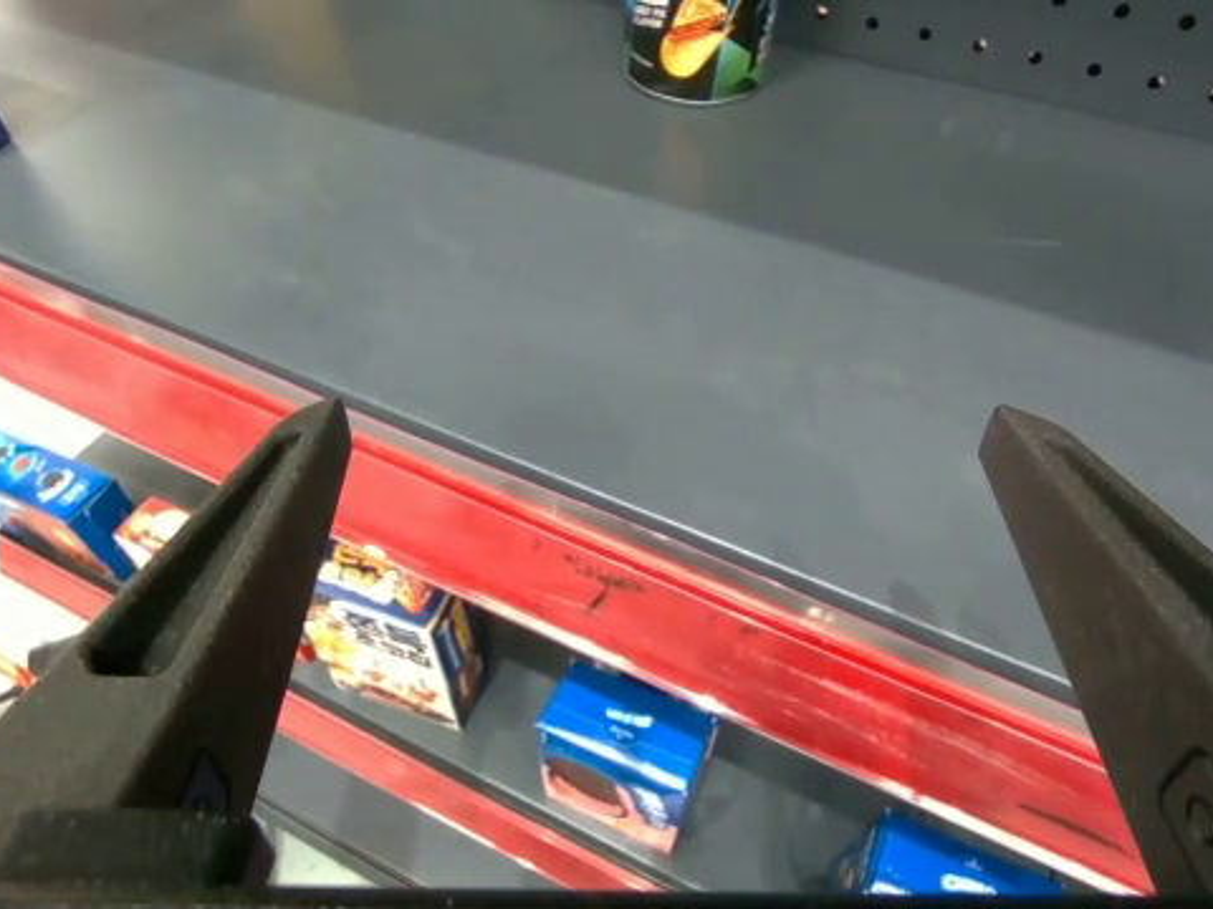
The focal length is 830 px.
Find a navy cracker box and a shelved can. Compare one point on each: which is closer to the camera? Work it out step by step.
Navy cracker box: at (625, 741), depth ≈ 45.4 cm
Shelved can: at (698, 39), depth ≈ 37.1 cm
Compare the depths: 37.1 < 45.4
Closer to the camera: shelved can
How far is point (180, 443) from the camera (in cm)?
30.7
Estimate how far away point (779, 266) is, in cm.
32.8
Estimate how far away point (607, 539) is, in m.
0.259
